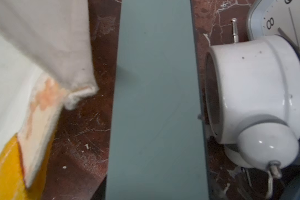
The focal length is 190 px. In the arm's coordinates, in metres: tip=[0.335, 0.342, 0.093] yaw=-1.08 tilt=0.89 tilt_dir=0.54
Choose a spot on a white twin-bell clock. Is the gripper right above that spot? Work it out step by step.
White twin-bell clock: at (256, 92)
Spot straight below the gripper: (157, 181)
Gap right in the image ≈ 0.061 m
Gap up in the image ≈ 0.046 m
Image right, in the arm's axes = (cos(yaw), sin(yaw)) = (cos(-1.08), sin(-1.08)) = (0.471, -0.882)
Image up, in the arm's axes = (-sin(yaw), cos(yaw)) = (0.882, 0.471)
Move = gap right * image right + gap up * image up = 0.061 * (0.471, -0.882) + 0.046 * (0.882, 0.471) = (0.069, -0.032) m
New position = tip + move = (0.335, 0.342) + (0.069, -0.032) = (0.404, 0.310) m
Length of the move = sqrt(0.069^2 + (-0.032)^2) = 0.076 m
Lined up (within 0.02 m)? 0.076 >= 0.02, so no
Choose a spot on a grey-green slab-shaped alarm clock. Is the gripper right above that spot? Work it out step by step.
Grey-green slab-shaped alarm clock: at (153, 95)
Spot straight below the gripper: (157, 181)
Gap right in the image ≈ -0.001 m
Gap up in the image ≈ 0.034 m
Image right, in the arm's axes = (cos(yaw), sin(yaw)) = (cos(-1.08), sin(-1.08)) = (0.471, -0.882)
Image up, in the arm's axes = (-sin(yaw), cos(yaw)) = (0.882, 0.471)
Move = gap right * image right + gap up * image up = -0.001 * (0.471, -0.882) + 0.034 * (0.882, 0.471) = (0.030, 0.017) m
New position = tip + move = (0.335, 0.342) + (0.030, 0.017) = (0.365, 0.359) m
Length of the move = sqrt(0.030^2 + 0.017^2) = 0.034 m
Lined up (within 0.02 m)? 0.034 >= 0.02, so no
